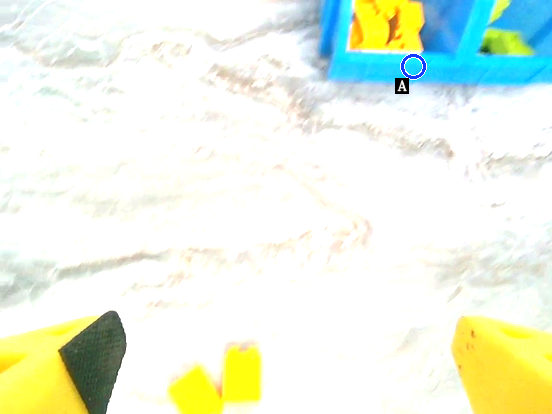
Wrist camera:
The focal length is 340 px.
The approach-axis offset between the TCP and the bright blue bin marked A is 35.1 cm.
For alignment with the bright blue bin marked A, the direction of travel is right.
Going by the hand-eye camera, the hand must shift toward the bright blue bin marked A up.
